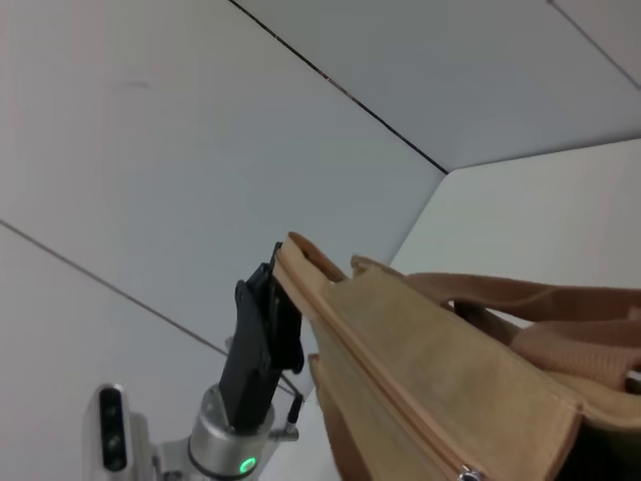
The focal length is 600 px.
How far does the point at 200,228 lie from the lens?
2.654 feet

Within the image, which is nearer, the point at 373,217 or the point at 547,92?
the point at 547,92

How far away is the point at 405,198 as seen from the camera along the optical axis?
0.904 m

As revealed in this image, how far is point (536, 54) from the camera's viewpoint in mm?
586

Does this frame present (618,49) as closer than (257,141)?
Yes

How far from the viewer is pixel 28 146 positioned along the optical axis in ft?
2.419

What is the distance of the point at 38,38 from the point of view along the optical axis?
2.410 feet

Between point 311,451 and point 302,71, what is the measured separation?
0.503 metres

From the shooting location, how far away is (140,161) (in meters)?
0.780

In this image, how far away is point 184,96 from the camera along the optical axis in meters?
0.794

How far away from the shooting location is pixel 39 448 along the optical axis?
76.0 cm

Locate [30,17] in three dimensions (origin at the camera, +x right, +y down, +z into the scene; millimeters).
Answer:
(-354, -268, 730)

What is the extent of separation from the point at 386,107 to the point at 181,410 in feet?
1.624

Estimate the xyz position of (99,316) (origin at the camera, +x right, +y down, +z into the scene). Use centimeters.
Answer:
(-28.8, 9.4, 77.3)

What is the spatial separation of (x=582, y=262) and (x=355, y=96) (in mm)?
432

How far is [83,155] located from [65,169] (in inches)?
1.08

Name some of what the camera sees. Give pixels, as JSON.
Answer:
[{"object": "bag", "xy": [441, 372]}]
